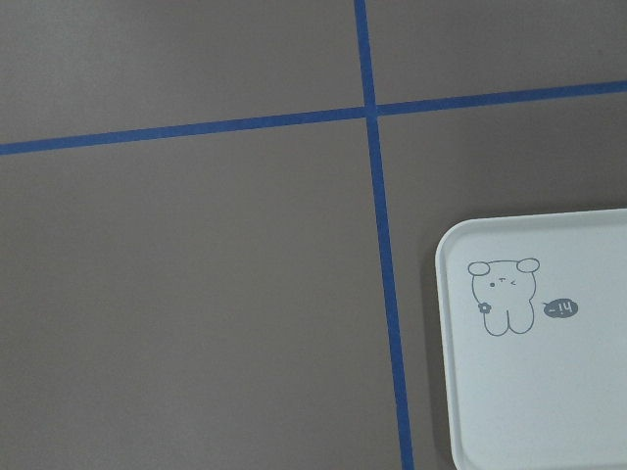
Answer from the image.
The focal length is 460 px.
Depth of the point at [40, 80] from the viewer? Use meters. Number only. 0.415
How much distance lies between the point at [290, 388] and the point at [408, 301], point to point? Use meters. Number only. 0.125
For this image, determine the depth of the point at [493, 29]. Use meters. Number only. 0.406
